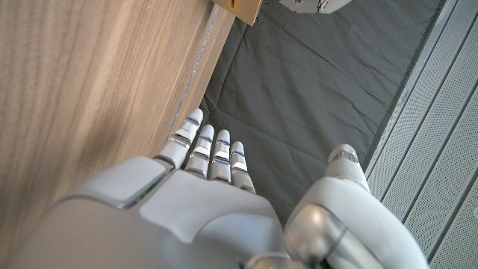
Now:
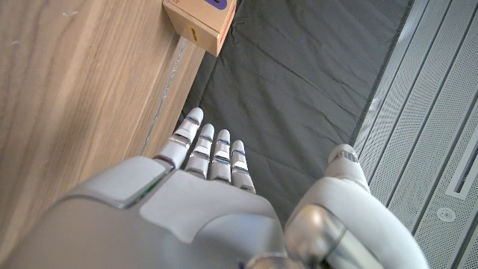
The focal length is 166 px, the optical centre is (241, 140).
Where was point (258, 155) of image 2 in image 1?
[280, 142]
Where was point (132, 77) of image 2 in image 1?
[173, 35]
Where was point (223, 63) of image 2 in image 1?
[246, 46]
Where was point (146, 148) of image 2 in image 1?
[174, 124]
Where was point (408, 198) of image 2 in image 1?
[439, 196]
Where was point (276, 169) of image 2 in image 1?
[298, 158]
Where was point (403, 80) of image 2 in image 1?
[435, 69]
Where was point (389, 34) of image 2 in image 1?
[427, 14]
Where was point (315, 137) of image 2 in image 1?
[340, 125]
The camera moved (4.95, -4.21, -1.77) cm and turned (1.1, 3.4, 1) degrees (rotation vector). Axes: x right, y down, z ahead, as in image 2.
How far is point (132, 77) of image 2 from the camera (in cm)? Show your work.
Match in image 1: (173, 35)
Lens distortion: small, but non-square pixels can throw off triangulation
Estimated depth ≈ 24.1 cm
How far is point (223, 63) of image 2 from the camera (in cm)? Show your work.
Match in image 1: (246, 46)
Lens distortion: small, but non-square pixels can throw off triangulation
Estimated depth ≈ 69.3 cm
